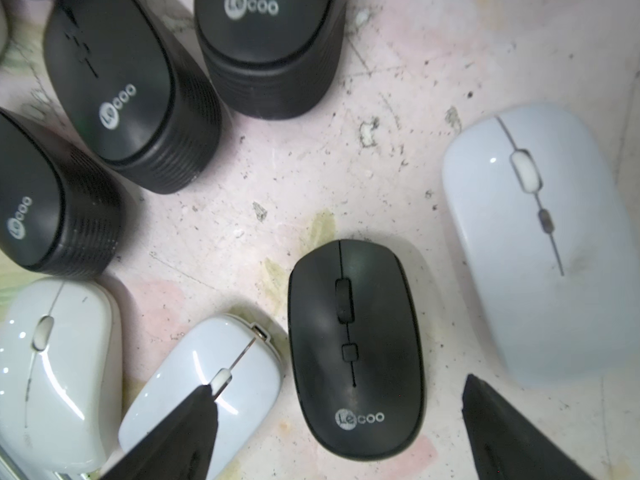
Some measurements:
1. Estimate depth: pixel (547,148).
roughly 10 centimetres
2. Estimate depth: pixel (46,9).
roughly 16 centimetres
3. Estimate depth: pixel (403,422).
roughly 12 centimetres
4. Estimate depth: pixel (474,76).
roughly 12 centimetres
5. Estimate depth: pixel (195,356).
roughly 14 centimetres
6. Estimate depth: pixel (492,376).
roughly 13 centimetres
7. Camera-to-pixel (367,24) range?
roughly 12 centimetres
